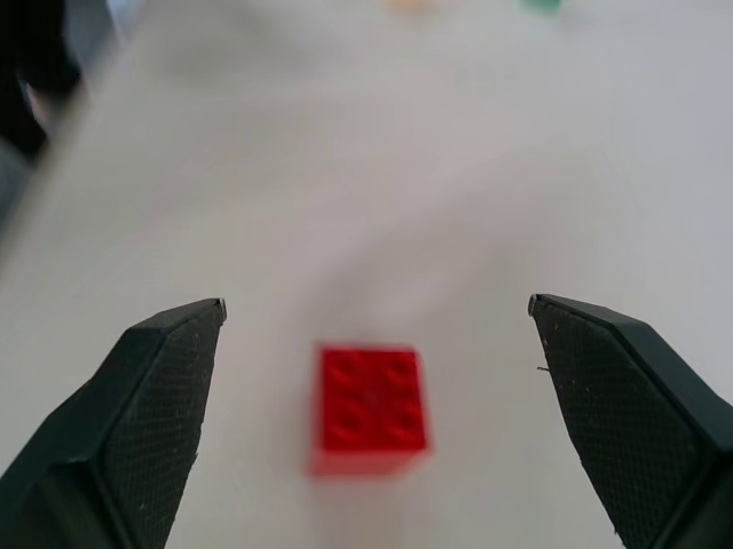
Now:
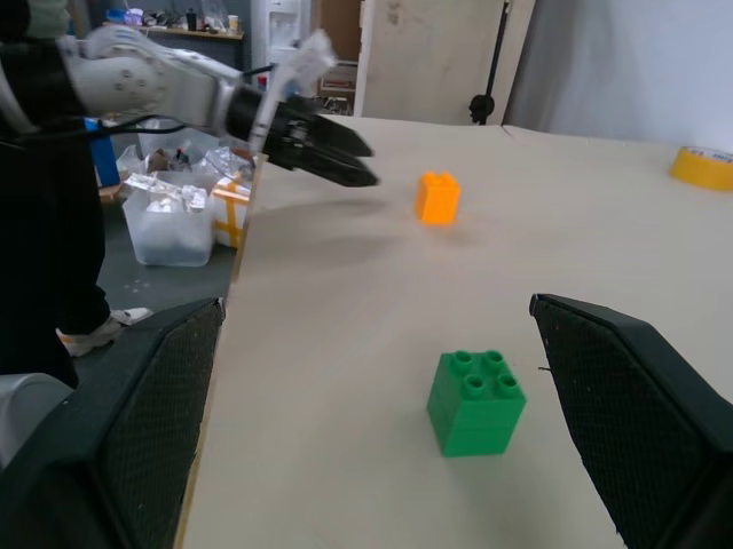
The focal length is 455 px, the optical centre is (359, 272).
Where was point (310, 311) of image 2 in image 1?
[203, 77]
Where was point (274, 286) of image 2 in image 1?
[171, 46]
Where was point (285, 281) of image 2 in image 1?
[185, 43]
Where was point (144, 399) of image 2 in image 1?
on the gripper
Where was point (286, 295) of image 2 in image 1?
[182, 57]
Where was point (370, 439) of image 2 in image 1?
[223, 203]
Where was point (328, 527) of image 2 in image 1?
[154, 269]
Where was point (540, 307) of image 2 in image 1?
on the gripper
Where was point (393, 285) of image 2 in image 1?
[307, 62]
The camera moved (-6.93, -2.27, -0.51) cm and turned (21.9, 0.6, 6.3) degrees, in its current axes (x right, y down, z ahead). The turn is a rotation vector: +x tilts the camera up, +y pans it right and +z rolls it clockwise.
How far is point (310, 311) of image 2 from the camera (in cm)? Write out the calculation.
In image 1: (203, 77)
Lens distortion: small
With the camera's turn undone = (203, 77) rotated by (-21.9, -0.6, -6.3) degrees = (200, 278)
Disparity in x = 200 - 310 = -110 px
Pixels from centre = 200 - 359 = -159 px
Depth = (focal length × move right - pixels from centre × move ahead) / disparity = (455 × (-6.93) - (-159) × (-0.51)) / (-110) = (-3153.15 - 81.09) / (-110) = -3234.24 / (-110) = 29.4 cm
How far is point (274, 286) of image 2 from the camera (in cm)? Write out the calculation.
In image 1: (171, 46)
Lens distortion: small
With the camera's turn undone = (171, 46) rotated by (-21.9, -0.6, -6.3) degrees = (171, 255)
Disparity in x = 171 - 274 = -103 px
Pixels from centre = 171 - 359 = -188 px
Depth = (focal length × move right - pixels from centre × move ahead) / disparity = (455 × (-6.93) - (-188) × (-0.51)) / (-103) = (-3153.15 - 95.88) / (-103) = -3249.03 / (-103) = 31.5 cm
